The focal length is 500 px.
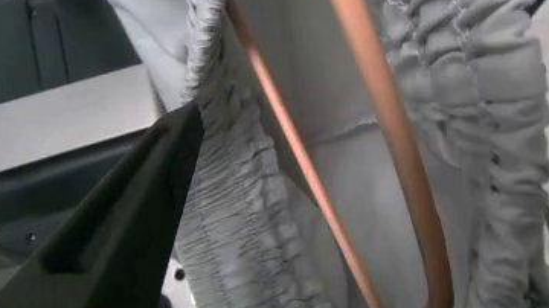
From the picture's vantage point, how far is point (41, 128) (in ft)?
1.242

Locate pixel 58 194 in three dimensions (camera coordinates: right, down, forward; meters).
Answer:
(-0.153, 0.029, 0.386)

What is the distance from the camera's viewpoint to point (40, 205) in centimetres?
38.9

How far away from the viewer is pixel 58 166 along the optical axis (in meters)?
0.377

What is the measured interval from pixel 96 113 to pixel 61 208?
7.6 centimetres

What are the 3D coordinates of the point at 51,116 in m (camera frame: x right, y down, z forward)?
(-0.157, -0.027, 0.380)

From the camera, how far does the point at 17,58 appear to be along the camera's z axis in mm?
399

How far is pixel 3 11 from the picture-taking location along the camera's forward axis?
1.341ft

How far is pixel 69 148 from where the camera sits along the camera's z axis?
372 millimetres

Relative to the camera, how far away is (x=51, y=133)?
0.376m

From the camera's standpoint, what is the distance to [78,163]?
37.7 cm

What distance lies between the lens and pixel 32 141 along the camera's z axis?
37.7 cm

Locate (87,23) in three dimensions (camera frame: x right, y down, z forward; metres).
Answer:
(-0.140, -0.100, 0.398)
